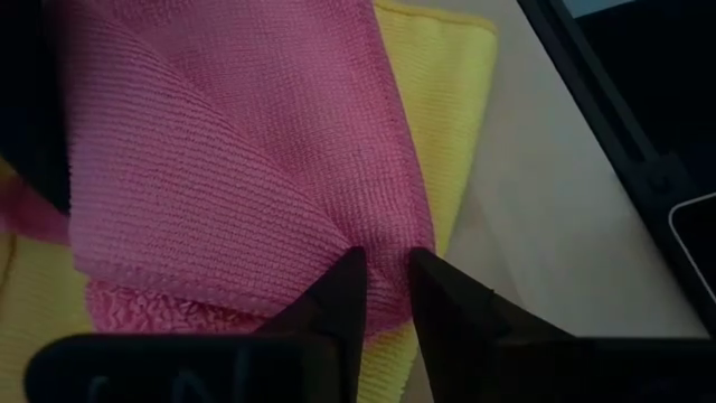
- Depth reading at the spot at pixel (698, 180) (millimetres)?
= 139
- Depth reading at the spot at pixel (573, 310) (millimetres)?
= 124
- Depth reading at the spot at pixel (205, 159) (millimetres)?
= 96
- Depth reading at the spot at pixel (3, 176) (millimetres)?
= 108
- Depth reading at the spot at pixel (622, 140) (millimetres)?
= 146
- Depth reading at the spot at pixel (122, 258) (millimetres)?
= 87
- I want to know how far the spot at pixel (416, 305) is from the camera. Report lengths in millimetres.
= 93
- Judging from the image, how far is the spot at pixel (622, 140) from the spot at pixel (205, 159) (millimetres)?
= 157
